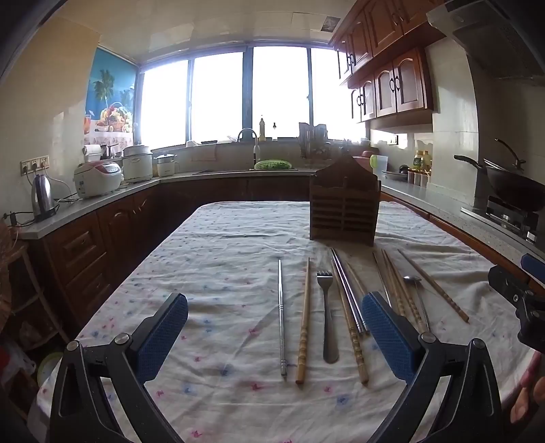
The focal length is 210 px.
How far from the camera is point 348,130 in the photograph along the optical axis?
182.7cm

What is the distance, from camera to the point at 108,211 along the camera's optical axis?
0.79 metres

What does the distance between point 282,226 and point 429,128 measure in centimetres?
147.1

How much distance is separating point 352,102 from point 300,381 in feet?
7.32

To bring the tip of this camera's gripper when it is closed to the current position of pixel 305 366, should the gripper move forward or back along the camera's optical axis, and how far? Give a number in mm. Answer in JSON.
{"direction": "forward", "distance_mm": 46}

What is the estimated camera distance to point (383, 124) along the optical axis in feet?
5.52

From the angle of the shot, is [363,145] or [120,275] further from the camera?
[363,145]

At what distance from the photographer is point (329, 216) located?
1.463 feet

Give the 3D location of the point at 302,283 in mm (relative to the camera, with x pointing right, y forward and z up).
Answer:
(44, 311, -77)

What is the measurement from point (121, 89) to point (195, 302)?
2.19 metres

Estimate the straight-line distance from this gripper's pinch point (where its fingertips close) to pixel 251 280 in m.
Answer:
0.19

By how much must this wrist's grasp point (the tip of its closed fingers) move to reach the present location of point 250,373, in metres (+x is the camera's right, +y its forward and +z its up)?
(-0.022, 0.040, -0.099)

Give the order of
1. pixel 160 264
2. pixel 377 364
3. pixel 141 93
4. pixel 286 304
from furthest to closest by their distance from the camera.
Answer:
pixel 141 93 → pixel 160 264 → pixel 286 304 → pixel 377 364

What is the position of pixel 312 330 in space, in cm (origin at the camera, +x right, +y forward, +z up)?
(4.4, 22.2, -11.2)

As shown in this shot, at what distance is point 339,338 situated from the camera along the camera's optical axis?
0.21 m

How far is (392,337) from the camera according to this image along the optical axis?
73mm

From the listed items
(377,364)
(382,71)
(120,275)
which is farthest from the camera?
(382,71)

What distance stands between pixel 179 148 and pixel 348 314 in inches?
88.86

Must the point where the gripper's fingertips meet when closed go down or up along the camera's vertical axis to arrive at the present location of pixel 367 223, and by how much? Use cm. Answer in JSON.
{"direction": "up", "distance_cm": 5.3}

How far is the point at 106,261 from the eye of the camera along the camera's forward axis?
30.42 inches

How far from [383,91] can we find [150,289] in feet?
6.28

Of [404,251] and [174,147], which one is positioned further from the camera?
[174,147]

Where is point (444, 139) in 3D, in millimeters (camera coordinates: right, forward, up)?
(947, 815, 516)

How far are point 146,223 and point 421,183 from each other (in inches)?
68.43

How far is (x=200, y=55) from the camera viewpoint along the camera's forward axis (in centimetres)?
156.9

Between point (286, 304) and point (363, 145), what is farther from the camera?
point (363, 145)

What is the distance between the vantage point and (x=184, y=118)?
186.9 centimetres
